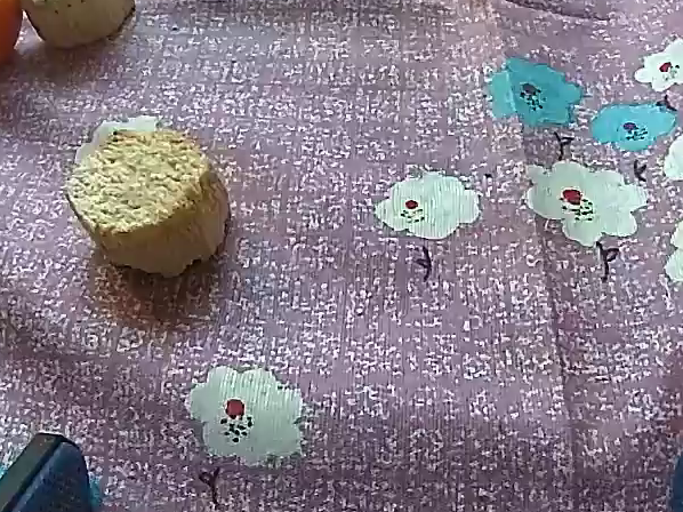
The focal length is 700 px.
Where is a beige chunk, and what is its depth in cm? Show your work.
Location: (147, 196)
Edge pixels: (89, 233), (211, 165)
Size in pixels = sqrt((211 - 89)^2 + (233 - 165)^2) = 140 px
Actual size ≈ 2.6 cm
Distance from the camera = focal length * actual size / size in pixels = 700 * 2.6 / 140 = 13.0 cm
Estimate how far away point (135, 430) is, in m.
0.114
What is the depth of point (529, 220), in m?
0.142
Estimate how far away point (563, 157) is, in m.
0.153
